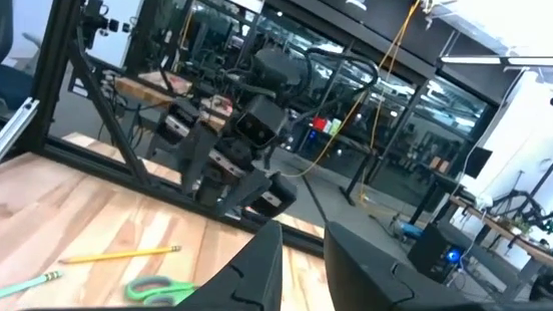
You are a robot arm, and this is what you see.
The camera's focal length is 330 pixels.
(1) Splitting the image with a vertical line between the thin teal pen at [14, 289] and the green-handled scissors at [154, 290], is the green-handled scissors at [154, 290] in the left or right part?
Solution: right
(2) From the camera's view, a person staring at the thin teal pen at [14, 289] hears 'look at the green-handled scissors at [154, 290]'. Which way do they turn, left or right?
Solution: right
